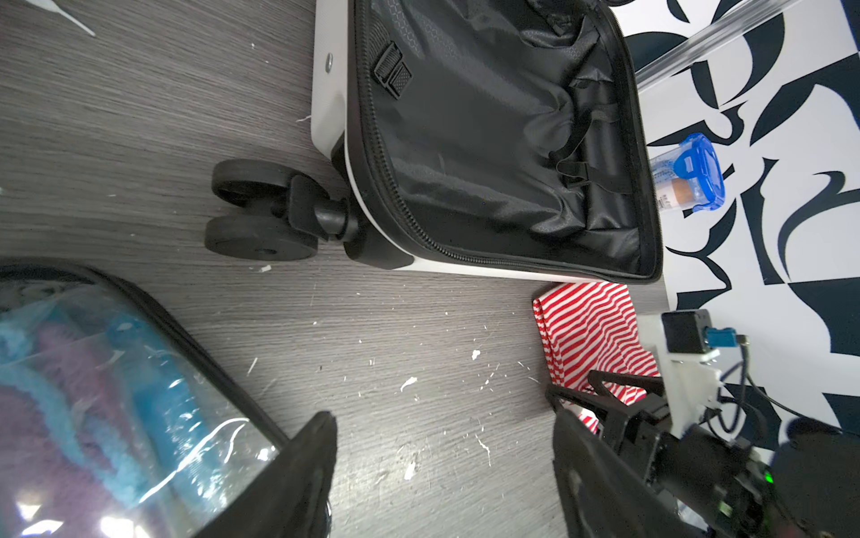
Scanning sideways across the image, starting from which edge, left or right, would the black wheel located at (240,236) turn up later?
right
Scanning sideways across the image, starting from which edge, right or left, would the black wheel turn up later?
right
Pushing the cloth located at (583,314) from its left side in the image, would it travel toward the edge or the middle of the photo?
the edge
